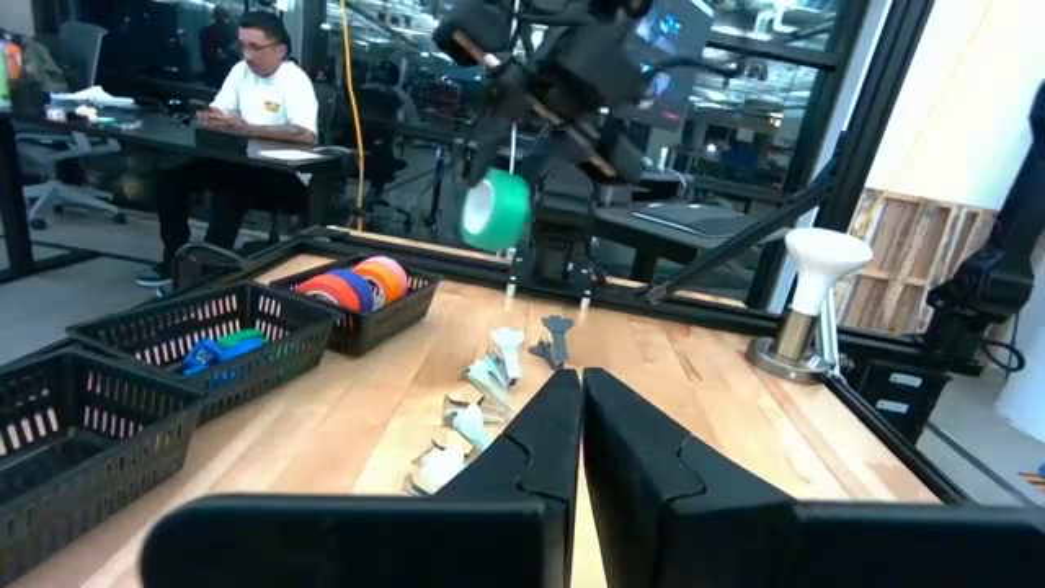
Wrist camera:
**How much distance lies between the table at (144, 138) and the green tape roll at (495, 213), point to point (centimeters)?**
~205.6 centimeters.

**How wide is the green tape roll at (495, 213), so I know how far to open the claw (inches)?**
~2.1 inches.

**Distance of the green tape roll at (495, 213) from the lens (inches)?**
~15.5 inches.

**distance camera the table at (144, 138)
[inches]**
~73.4 inches.

